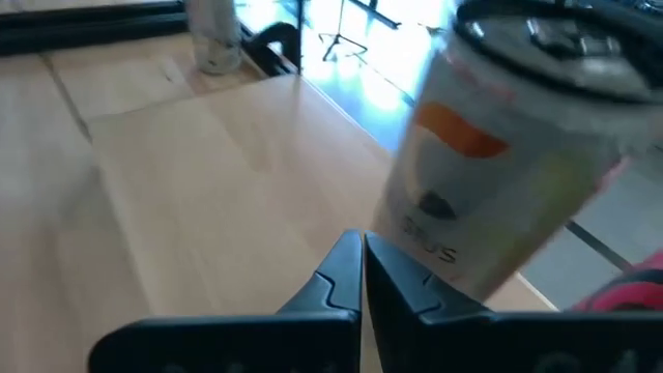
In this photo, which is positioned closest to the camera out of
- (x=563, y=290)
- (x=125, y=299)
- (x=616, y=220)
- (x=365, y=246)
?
(x=365, y=246)

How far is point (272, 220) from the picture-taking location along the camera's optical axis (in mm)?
226

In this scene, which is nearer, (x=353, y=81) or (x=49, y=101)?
(x=49, y=101)

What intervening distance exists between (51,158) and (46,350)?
0.582ft

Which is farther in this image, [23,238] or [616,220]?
[616,220]

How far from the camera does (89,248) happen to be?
242 mm

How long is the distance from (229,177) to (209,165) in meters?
0.020

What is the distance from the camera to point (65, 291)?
0.219 meters

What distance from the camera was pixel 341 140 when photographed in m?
0.294

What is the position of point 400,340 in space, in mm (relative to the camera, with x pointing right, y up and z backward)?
(12, -30, -67)

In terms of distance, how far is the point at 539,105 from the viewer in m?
0.084

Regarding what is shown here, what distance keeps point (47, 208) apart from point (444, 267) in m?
0.300

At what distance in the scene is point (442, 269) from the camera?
0.127 m

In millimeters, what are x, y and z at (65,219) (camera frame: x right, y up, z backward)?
(-210, -24, -256)

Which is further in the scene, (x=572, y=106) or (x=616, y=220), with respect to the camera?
(x=616, y=220)

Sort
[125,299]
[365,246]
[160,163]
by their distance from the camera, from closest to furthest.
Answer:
1. [365,246]
2. [125,299]
3. [160,163]

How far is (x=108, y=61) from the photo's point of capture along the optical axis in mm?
412

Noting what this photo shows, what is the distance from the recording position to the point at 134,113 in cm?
28.1

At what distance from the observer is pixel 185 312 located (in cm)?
17.9

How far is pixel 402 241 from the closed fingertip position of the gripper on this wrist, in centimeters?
2.9

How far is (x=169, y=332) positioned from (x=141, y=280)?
0.184 metres

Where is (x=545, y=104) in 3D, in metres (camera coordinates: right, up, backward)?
(0.052, 0.021, -0.084)

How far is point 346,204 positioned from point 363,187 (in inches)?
0.92

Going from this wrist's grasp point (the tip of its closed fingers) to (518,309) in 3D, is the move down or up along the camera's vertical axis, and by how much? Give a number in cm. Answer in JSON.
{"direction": "down", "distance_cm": 5.6}

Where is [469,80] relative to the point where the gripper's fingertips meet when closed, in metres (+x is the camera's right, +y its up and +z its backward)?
(0.025, 0.047, 0.019)

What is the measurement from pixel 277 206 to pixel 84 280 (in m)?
0.140

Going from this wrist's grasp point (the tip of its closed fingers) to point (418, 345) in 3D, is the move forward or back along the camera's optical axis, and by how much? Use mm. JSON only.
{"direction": "back", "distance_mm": 52}
